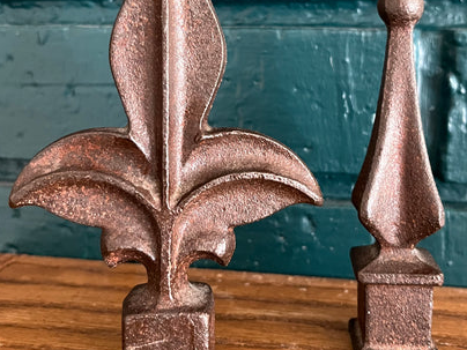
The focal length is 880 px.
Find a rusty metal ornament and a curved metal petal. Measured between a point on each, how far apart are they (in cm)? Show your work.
Rusty metal ornament: at (167, 164), depth ≈ 27.0 cm
Curved metal petal: at (228, 214), depth ≈ 27.5 cm
Gap in the image plane ≈ 2.4 cm
Depth gap = 27.5 - 27.0 = 0.5 cm
Distance = sqrt(gap in the image plane^2 + depth gap^2) = sqrt(2.4^2 + 0.5^2) = 2.5 cm
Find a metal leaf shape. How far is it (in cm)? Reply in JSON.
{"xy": [169, 47], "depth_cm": 26.5}
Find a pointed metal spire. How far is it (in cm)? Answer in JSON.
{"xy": [395, 208], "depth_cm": 28.6}
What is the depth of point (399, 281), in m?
0.28
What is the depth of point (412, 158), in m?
0.28
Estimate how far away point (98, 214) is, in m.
0.27
